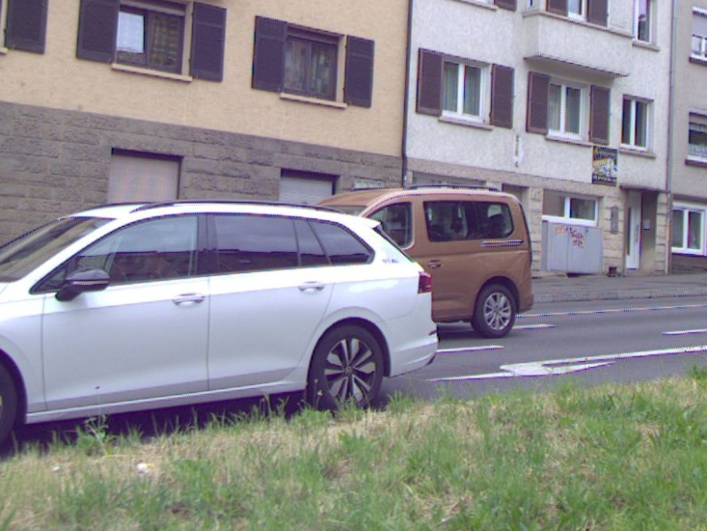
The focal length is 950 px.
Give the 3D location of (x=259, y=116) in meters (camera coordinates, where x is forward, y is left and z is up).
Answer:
(20.23, 2.04, 3.08)

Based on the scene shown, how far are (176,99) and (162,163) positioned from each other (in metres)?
1.30

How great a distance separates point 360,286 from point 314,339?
0.49 m

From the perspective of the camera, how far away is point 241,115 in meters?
19.9

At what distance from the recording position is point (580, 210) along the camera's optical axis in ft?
89.7

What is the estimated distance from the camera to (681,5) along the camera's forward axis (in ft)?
95.0

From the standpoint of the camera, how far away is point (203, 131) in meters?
19.3

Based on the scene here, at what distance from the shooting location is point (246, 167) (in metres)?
20.0

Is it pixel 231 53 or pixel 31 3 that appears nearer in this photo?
pixel 31 3

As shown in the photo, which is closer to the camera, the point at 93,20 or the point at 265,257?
the point at 265,257

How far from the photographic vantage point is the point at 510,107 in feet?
81.3

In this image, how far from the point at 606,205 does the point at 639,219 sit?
1.72 meters

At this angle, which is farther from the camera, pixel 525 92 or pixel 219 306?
pixel 525 92

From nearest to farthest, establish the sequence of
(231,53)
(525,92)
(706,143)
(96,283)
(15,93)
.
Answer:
(96,283) < (15,93) < (231,53) < (525,92) < (706,143)

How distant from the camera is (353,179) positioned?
2191cm

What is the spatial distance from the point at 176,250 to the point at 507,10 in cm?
2027

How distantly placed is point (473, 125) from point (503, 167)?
138 centimetres

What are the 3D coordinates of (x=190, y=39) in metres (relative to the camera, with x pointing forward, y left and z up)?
(19.18, 3.40, 4.50)

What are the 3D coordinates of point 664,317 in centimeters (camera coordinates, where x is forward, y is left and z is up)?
(1389, -427, -66)

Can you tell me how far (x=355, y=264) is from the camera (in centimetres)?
683

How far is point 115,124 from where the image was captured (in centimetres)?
1812

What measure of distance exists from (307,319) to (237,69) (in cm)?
1423

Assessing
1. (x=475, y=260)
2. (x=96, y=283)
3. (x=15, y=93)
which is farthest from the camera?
(x=15, y=93)
